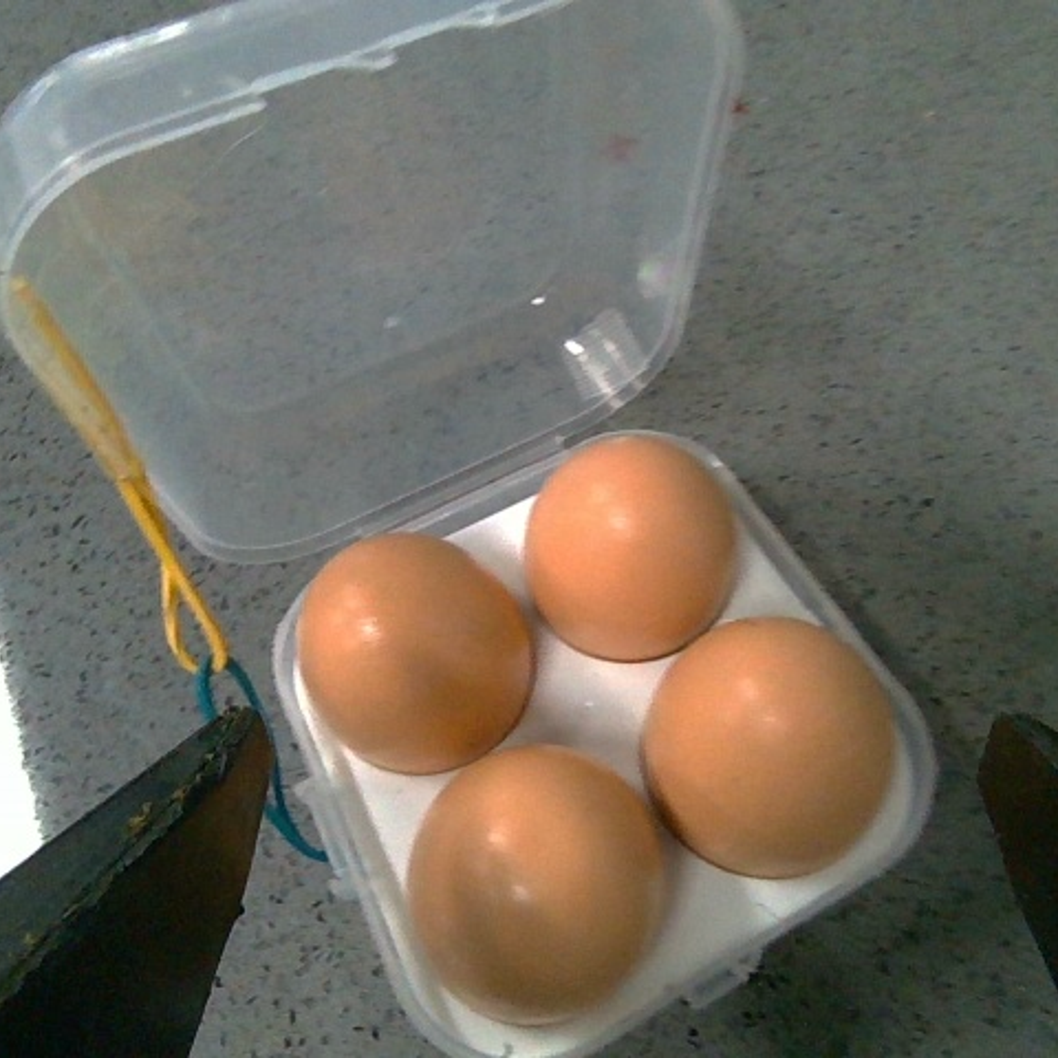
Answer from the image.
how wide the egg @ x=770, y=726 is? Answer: Roughly 3.8 cm.
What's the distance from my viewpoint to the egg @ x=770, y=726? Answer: 13.3 cm or so.
